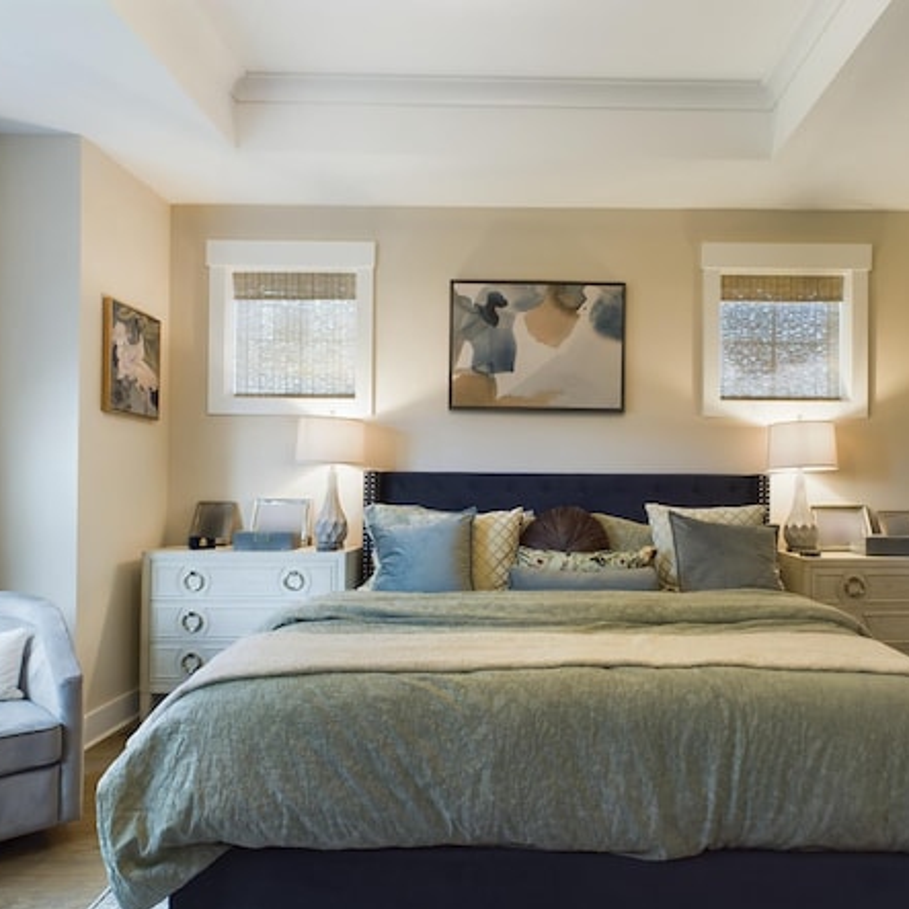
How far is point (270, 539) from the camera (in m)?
3.318
